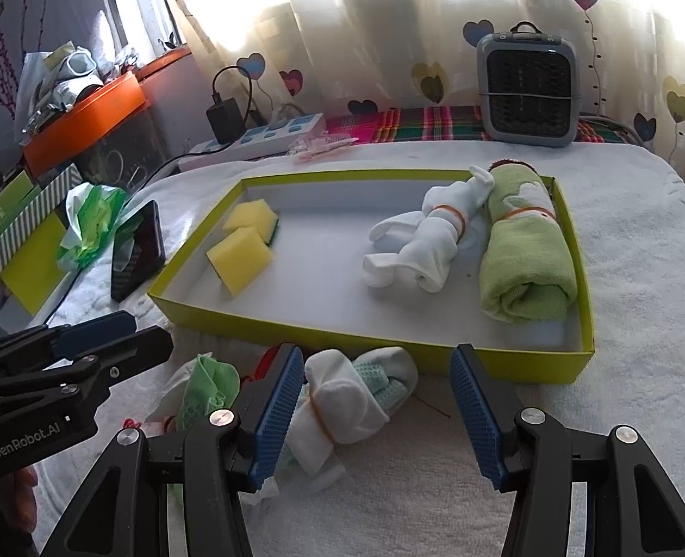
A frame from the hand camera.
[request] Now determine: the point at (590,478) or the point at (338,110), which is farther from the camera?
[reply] point at (338,110)
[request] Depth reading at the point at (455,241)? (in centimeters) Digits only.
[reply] 18.7
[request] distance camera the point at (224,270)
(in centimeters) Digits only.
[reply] 23.1
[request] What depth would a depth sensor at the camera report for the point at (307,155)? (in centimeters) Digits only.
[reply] 37.4
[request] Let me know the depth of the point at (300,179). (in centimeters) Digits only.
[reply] 28.2
